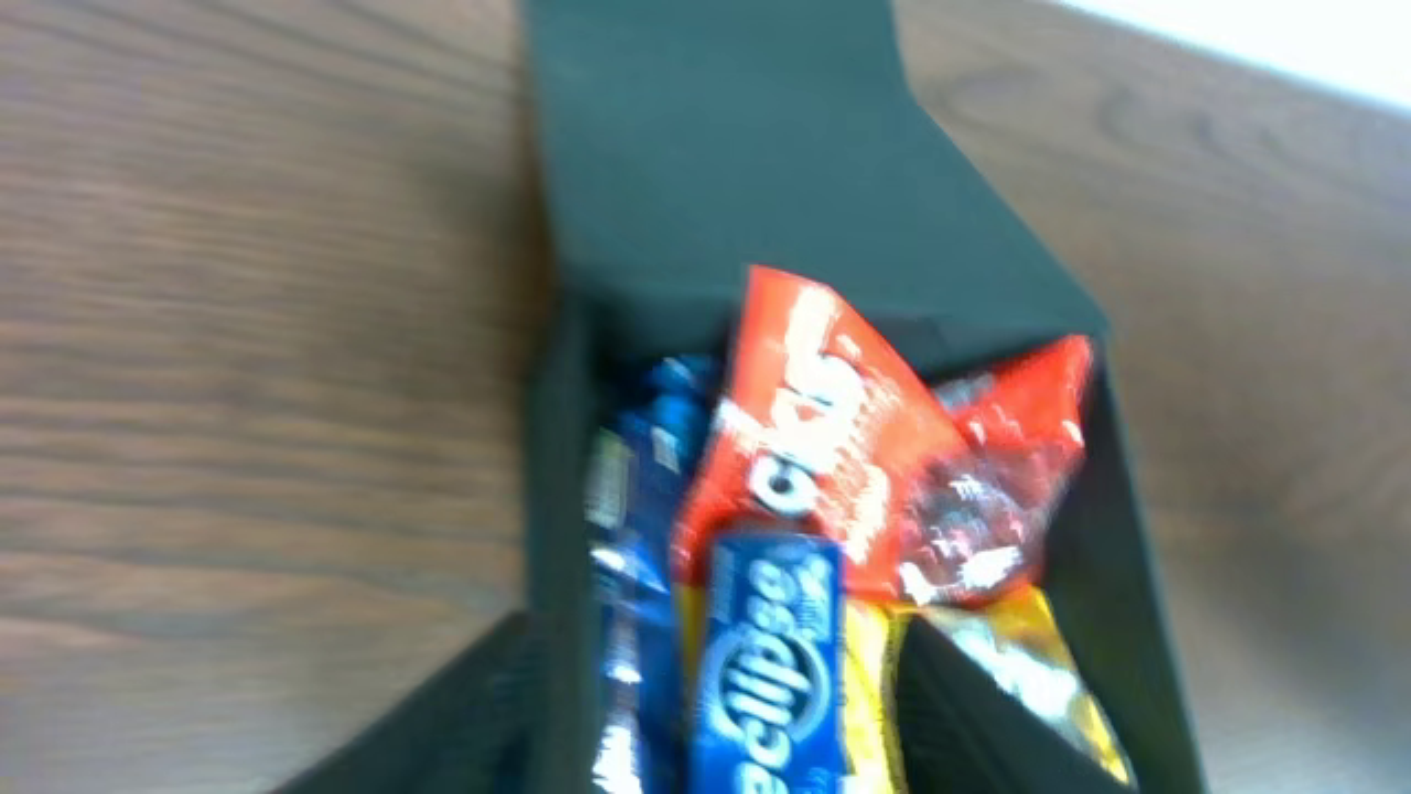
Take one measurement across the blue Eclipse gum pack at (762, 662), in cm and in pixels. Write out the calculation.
Physical span ≈ 3.6 cm
Edge pixels: (702, 662), (841, 662)
Apparent span = 841 − 702 = 139 px
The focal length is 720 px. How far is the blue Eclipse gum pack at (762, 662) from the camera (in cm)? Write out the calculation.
Depth = focal length × physical span ÷ apparent span = 720 × 3.6 ÷ 139 = 18.6 cm
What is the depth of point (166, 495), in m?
0.21
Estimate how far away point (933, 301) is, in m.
0.24
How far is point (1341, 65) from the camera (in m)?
0.56
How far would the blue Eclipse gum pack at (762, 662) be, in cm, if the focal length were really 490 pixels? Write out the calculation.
Depth = focal length × physical span ÷ apparent span = 490 × 3.6 ÷ 139 = 12.7 cm
